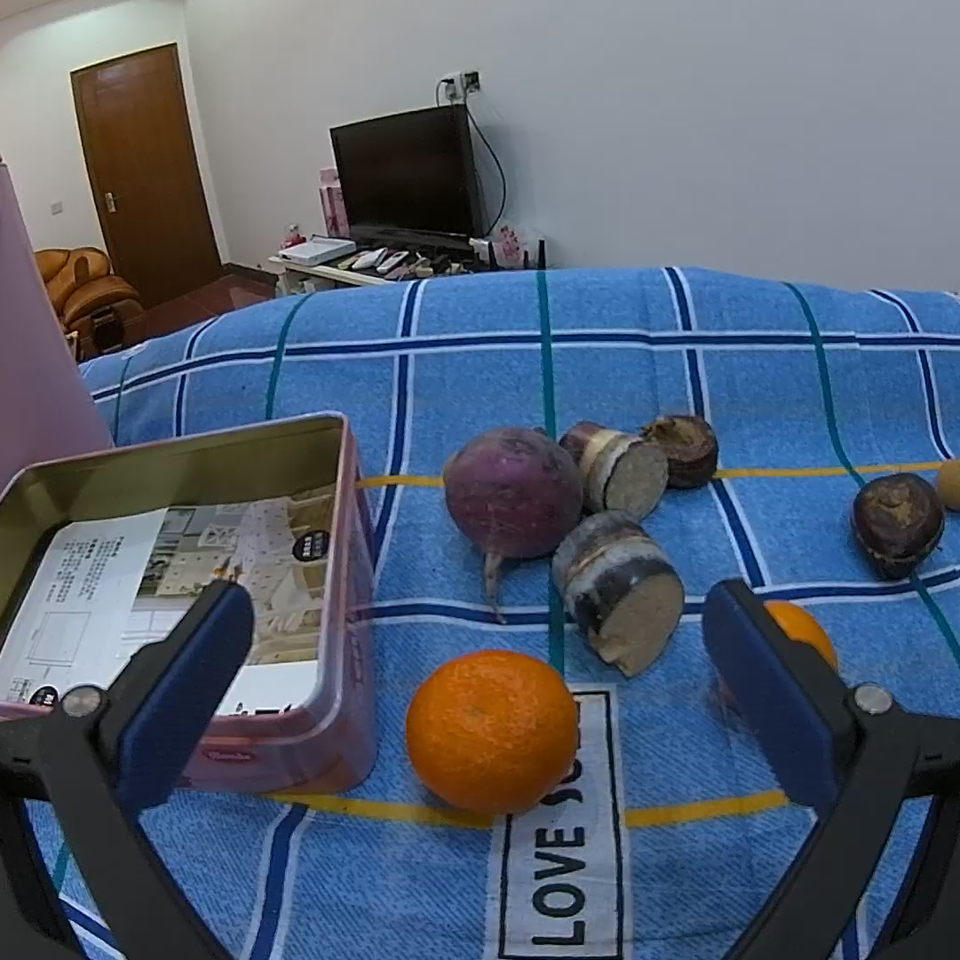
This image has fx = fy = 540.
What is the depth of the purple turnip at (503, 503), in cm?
20.1
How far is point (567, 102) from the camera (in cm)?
133.5
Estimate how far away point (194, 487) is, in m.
0.252
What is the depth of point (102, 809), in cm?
4.1
